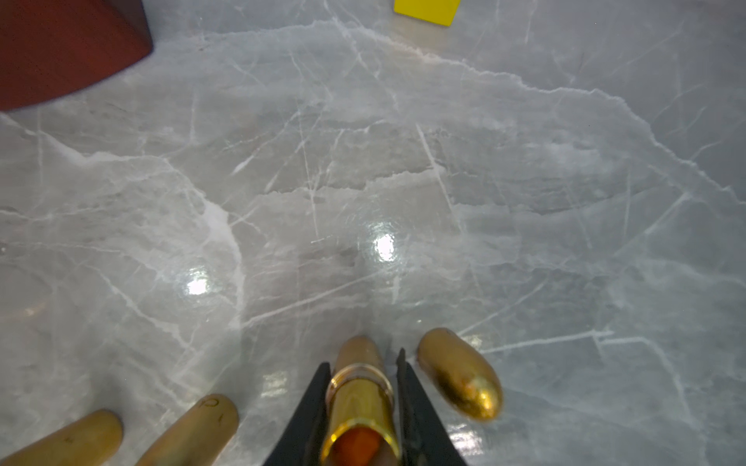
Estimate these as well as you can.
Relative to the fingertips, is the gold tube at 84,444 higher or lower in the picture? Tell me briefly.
In the picture, the gold tube at 84,444 appears lower than the fingertips.
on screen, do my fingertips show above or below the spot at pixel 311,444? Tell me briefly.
In the image, the fingertips are above the spot at pixel 311,444.
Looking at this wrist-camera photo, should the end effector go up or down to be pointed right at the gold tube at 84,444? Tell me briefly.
Down, in its own frame.
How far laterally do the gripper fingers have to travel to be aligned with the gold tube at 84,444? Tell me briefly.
Estimate: 3.9 inches to the left.
